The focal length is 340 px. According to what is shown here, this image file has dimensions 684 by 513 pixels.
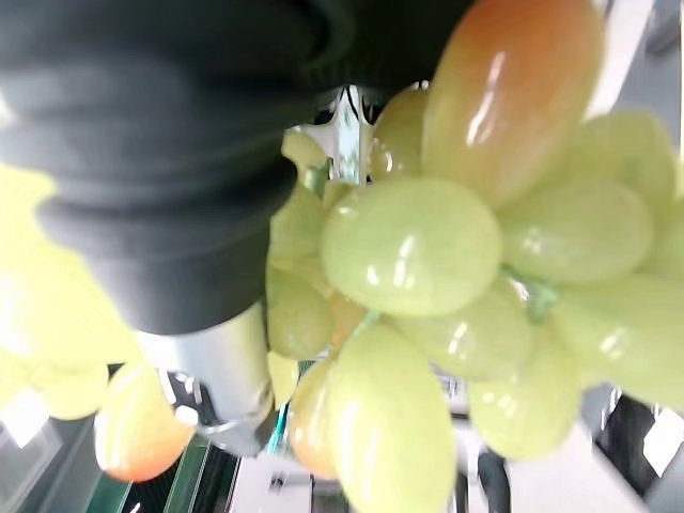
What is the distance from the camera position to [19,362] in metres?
0.093

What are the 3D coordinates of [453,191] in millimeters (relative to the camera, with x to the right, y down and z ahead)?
(26, -16, 68)

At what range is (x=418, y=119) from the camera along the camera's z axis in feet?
0.259

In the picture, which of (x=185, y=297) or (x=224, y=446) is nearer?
(x=185, y=297)

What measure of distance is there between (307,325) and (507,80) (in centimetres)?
6.8

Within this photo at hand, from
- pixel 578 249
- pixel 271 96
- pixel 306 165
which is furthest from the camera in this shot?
pixel 306 165

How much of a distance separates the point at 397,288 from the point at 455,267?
1.2 centimetres

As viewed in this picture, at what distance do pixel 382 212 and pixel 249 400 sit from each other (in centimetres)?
5.4

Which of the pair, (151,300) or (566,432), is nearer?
(151,300)

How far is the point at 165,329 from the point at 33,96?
4.1cm

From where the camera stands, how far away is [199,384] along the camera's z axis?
0.243 feet

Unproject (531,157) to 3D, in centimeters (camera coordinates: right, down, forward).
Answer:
(4.2, -2.4, 7.0)

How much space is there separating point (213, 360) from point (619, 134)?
0.107m

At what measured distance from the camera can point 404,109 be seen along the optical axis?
3.22 inches

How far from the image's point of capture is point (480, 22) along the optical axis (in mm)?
61

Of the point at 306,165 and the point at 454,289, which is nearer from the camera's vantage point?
the point at 454,289

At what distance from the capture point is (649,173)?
0.260ft

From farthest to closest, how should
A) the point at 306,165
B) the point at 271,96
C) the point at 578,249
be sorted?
the point at 306,165 → the point at 578,249 → the point at 271,96

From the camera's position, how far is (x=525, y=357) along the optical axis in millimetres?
81

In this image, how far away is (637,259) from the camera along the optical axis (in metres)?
0.076

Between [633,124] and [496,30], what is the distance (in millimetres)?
48

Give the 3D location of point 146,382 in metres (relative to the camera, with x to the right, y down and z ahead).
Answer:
(-0.053, 0.032, 0.100)

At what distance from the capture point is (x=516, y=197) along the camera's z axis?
77mm
